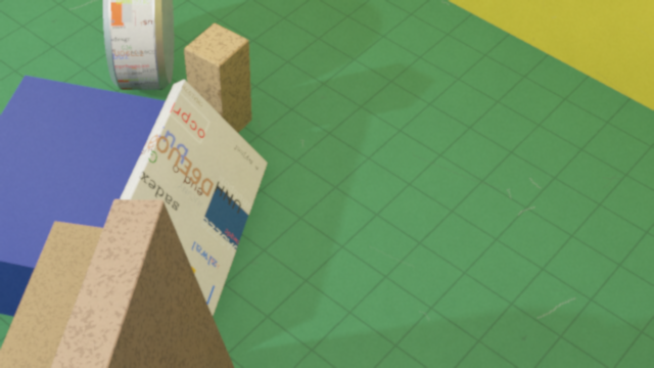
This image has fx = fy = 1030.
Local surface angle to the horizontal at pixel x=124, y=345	79 deg
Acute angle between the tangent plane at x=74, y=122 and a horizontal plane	0 deg
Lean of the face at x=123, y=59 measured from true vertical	9 deg
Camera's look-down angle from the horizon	49 deg
